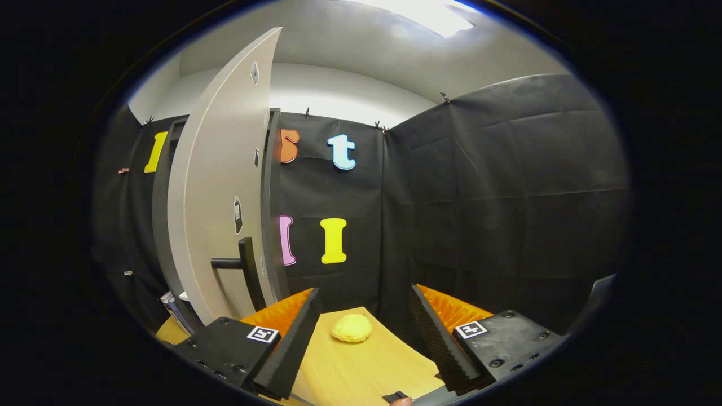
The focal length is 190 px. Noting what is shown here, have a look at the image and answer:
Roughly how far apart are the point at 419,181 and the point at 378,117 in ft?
2.38

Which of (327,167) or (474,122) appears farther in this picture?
(327,167)

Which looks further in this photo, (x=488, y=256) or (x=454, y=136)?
(x=454, y=136)

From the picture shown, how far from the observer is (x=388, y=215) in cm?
110.0

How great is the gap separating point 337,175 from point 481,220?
0.79 metres

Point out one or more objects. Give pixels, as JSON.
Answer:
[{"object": "open door", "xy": [223, 197]}, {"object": "table", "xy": [361, 372]}]

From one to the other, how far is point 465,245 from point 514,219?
242mm

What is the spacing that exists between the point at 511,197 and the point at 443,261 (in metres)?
0.44

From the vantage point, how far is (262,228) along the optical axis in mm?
366

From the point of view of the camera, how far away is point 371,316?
77.0 cm

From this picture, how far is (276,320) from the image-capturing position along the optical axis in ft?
0.27

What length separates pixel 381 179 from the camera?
3.781ft

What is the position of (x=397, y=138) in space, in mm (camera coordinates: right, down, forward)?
(219, -478, 1018)

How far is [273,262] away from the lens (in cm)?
36.9

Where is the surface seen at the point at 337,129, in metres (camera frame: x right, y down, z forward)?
(-0.153, -0.549, 1.022)

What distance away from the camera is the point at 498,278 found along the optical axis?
1.575 ft

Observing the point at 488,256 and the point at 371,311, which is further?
the point at 371,311

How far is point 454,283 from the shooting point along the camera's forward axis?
65.4 centimetres
